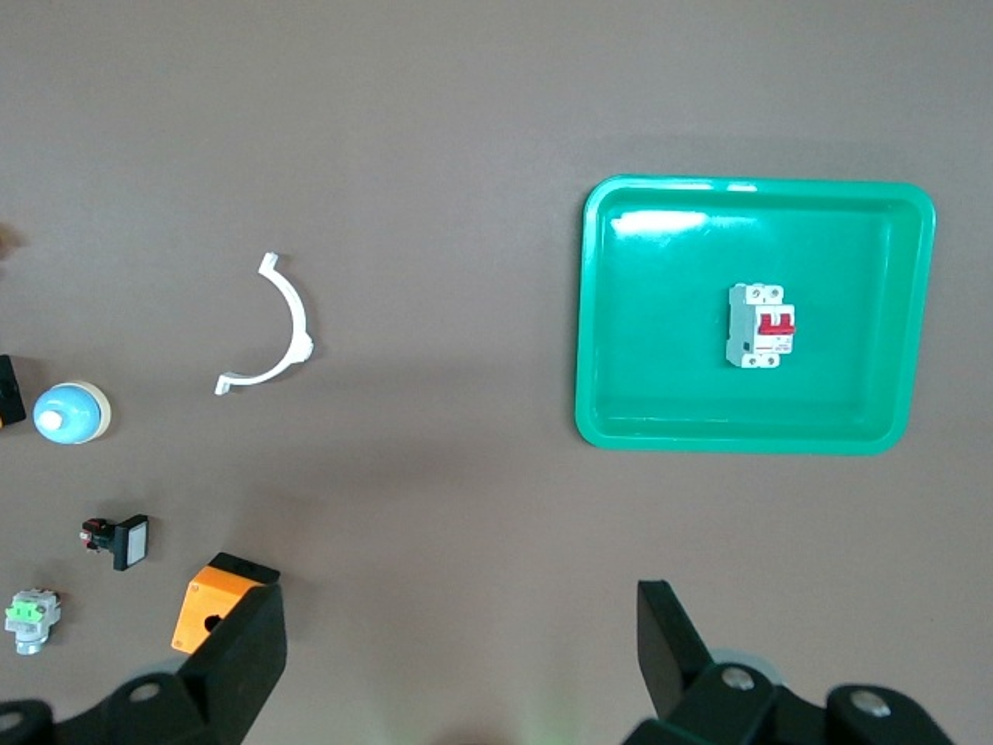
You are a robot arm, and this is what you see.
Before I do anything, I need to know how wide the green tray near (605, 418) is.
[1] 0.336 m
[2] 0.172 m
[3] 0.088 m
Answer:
1
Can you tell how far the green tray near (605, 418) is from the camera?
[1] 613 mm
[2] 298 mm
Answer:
1
